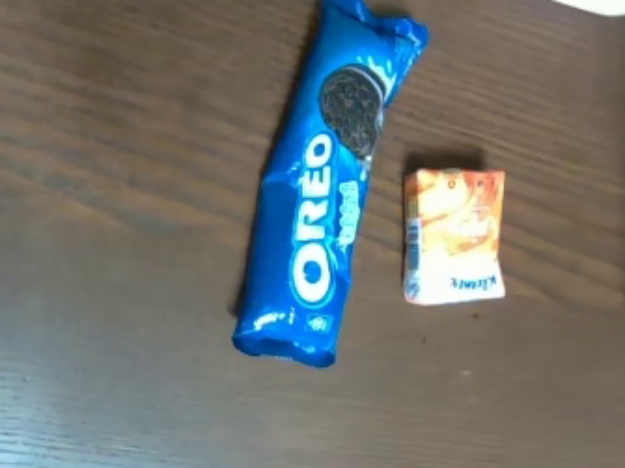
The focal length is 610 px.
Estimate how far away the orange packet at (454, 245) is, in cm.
33.5
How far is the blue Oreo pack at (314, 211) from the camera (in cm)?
32.2
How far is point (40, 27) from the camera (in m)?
0.29
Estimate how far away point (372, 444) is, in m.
0.36
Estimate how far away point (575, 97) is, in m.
0.38
